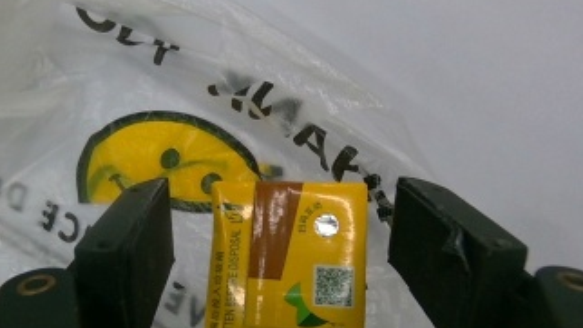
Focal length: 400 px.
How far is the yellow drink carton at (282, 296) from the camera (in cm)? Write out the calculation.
Actual size ≈ 3.9 cm
Edge pixels: (209, 293), (364, 301)
Size in pixels = sqrt((364 - 209)^2 + (301 - 293)^2) = 155 px
Distance from the camera = focal length * actual size / size in pixels = 400 * 3.9 / 155 = 10.1 cm
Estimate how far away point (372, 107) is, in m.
0.17
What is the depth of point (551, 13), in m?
0.22
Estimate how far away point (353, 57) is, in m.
0.22
